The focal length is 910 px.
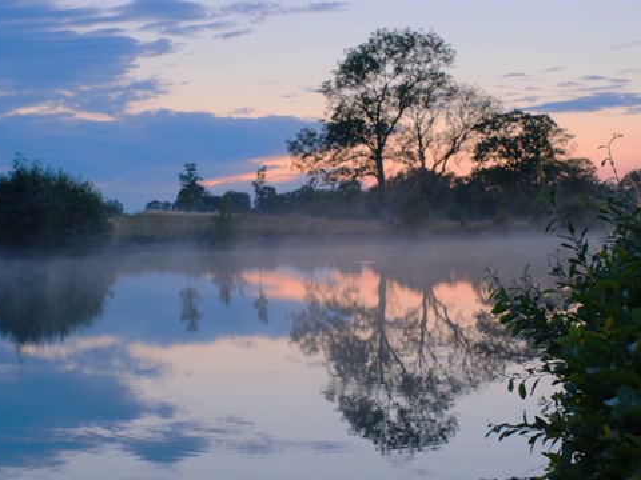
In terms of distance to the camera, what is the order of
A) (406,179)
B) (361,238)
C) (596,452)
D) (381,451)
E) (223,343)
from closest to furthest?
(596,452), (381,451), (223,343), (361,238), (406,179)

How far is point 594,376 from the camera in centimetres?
232

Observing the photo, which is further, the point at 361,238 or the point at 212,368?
the point at 361,238

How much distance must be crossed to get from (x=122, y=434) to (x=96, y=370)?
3542 mm

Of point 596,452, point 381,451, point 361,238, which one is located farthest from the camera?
point 361,238

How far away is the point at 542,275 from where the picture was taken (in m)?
22.8

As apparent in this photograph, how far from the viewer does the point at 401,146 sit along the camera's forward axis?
155ft

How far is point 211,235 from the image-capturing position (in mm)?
40601

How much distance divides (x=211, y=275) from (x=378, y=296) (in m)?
8.97

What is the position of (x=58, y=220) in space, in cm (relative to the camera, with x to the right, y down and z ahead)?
(-1034, -76, 3595)

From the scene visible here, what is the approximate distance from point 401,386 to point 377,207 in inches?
1672

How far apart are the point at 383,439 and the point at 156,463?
180cm

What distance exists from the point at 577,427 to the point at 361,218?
182ft

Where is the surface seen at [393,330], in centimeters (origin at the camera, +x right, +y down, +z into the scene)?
(111, 138, 1391)

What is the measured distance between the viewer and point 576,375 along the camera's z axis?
2.66 metres

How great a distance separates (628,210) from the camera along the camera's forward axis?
161 inches

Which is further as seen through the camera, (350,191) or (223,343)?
(350,191)

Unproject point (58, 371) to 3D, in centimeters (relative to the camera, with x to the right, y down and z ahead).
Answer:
(-319, 160, 1108)

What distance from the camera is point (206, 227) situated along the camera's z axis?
4126 cm

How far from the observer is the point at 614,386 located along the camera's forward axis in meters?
2.31

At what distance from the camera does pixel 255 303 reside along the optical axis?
18877 mm

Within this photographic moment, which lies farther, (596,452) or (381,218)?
(381,218)

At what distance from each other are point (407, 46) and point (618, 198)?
45.3m
